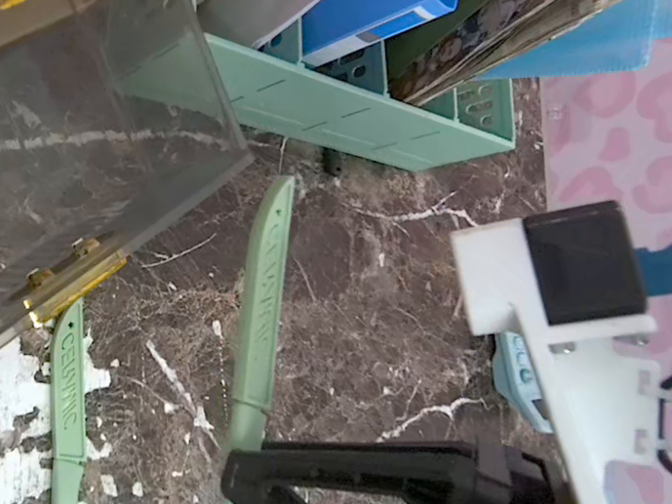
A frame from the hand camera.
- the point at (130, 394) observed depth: 38.4 cm
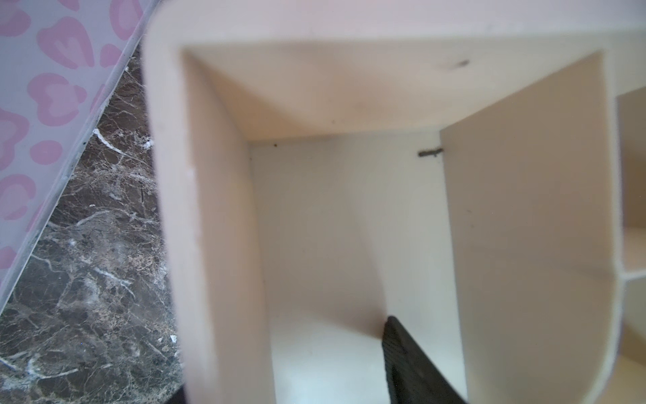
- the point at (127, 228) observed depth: 29.2 cm
